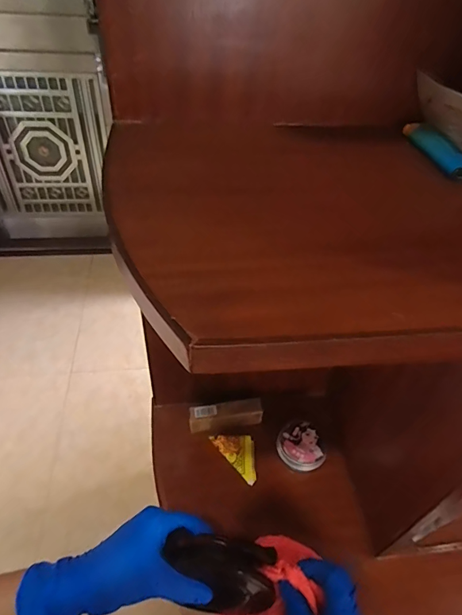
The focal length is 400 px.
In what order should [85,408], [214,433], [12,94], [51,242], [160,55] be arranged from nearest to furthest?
[160,55], [214,433], [85,408], [12,94], [51,242]

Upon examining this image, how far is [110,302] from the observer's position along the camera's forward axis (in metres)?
1.943

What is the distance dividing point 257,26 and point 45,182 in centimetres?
206.2

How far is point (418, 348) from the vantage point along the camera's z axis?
0.607 feet

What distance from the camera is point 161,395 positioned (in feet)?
1.986

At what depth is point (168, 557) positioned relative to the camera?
360mm

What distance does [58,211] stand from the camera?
2.200m

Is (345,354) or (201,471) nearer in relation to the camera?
(345,354)

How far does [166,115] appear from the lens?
1.033 ft

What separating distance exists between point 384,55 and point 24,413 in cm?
162.7

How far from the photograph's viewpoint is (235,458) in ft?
1.857

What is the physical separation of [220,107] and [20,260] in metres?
2.021

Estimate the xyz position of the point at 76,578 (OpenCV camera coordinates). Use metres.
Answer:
(-0.130, 0.227, 0.338)

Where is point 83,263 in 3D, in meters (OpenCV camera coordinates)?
(-0.757, -0.226, 2.070)

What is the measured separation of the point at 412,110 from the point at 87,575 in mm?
474

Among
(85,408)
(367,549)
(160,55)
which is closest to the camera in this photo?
(160,55)

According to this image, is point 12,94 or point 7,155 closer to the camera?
point 12,94

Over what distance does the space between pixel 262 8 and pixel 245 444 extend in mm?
502

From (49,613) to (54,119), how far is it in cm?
197.6

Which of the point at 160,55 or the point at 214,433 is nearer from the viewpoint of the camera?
the point at 160,55

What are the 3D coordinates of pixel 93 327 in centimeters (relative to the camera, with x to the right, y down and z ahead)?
(-62.7, 9.1, 184.4)

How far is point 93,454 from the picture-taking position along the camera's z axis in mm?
1515

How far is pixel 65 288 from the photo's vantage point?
199.4cm
